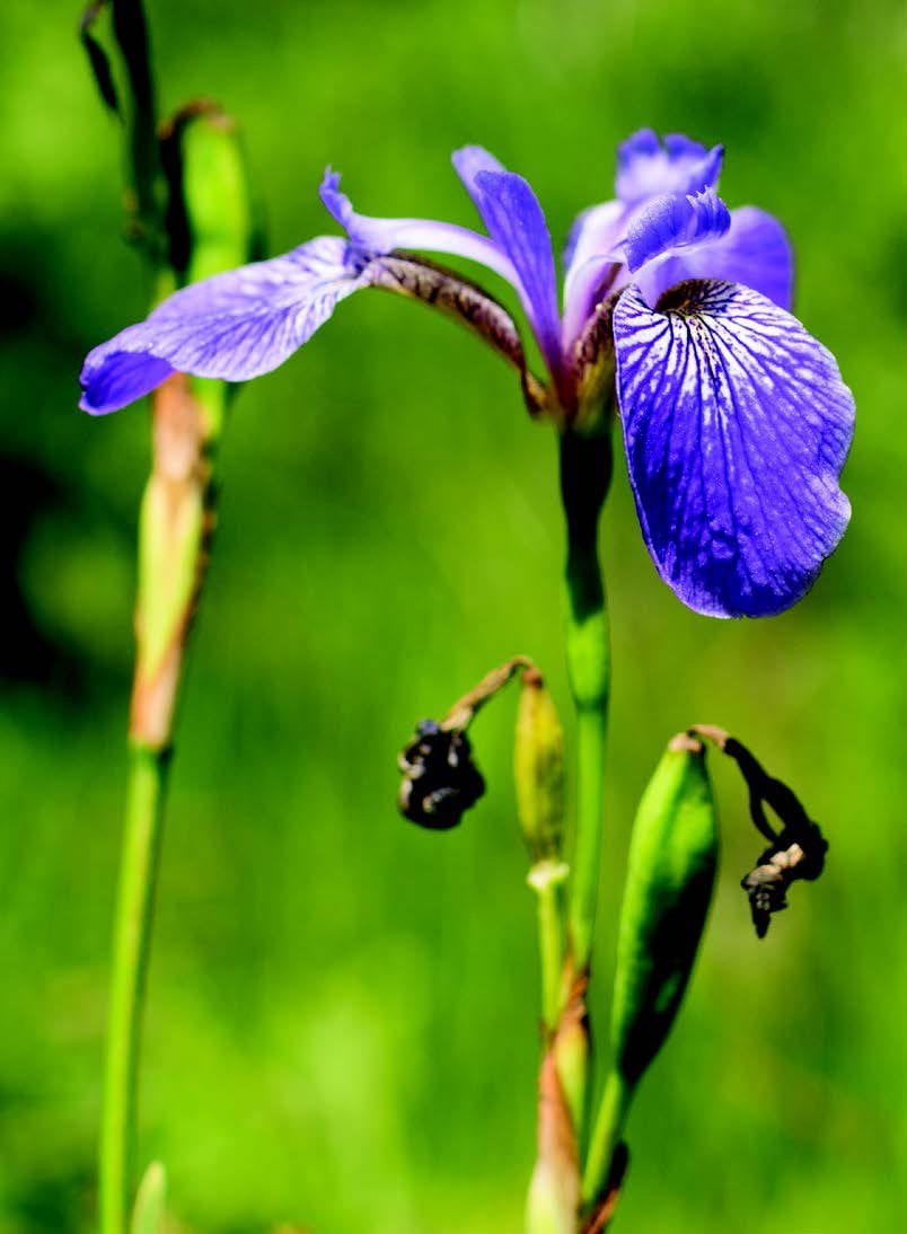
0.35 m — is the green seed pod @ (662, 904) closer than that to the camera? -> yep
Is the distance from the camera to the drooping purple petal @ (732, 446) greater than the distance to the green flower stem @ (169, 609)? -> nope
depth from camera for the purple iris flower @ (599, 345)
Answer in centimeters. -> 25.9 cm
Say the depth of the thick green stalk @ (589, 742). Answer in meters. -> 0.256 m
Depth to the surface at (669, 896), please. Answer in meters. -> 0.250 m
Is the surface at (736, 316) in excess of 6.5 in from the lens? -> yep
